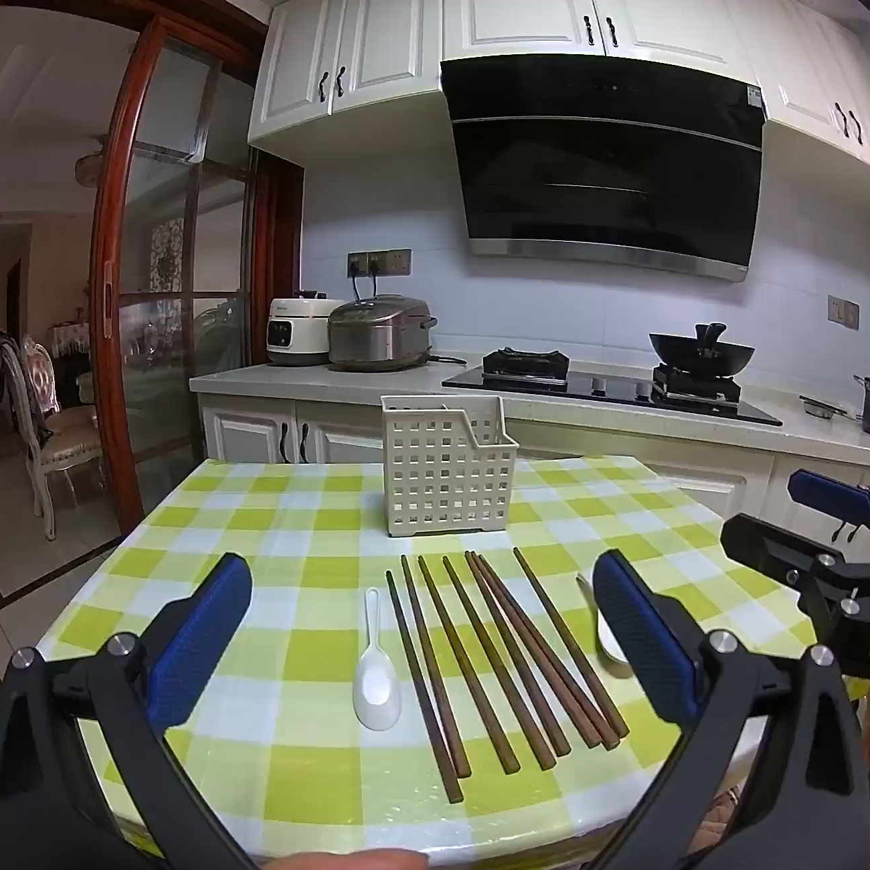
the basket real width: 5.6 inches
the white spoon at pixel 377,692 observed depth: 9.2 inches
farther from viewpoint the basket vs the wok: the wok
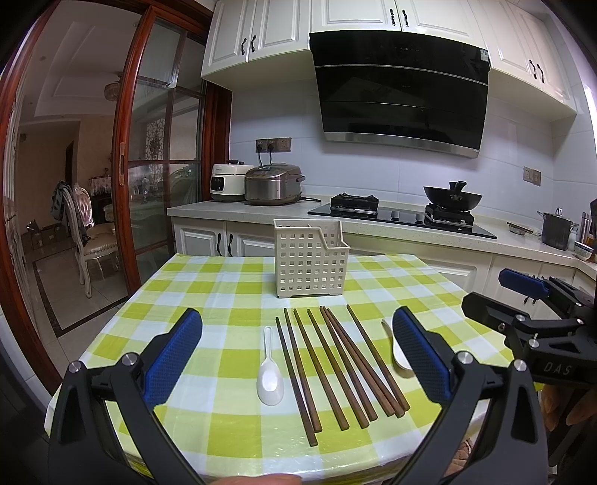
the white spoon at pixel 270,384 observed depth: 9.2 inches
farther from viewpoint the basket vs the wok: the wok
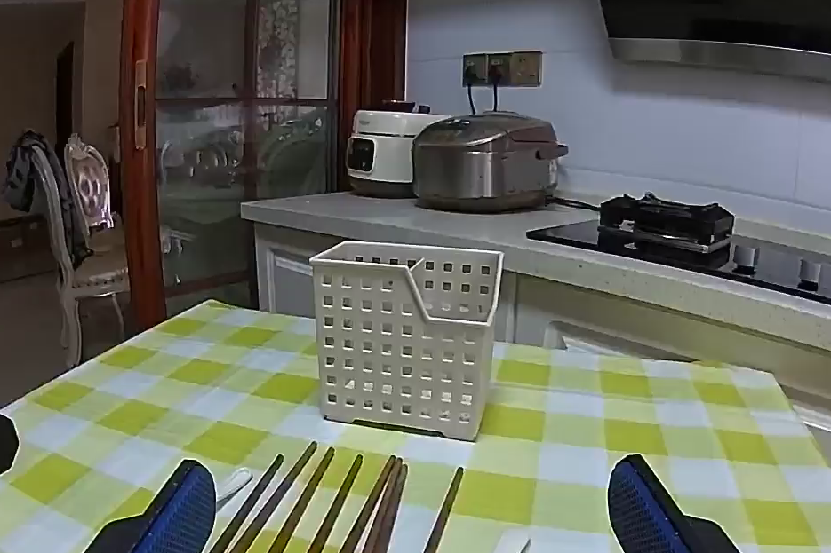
the white perforated utensil basket observed depth: 17.0 inches
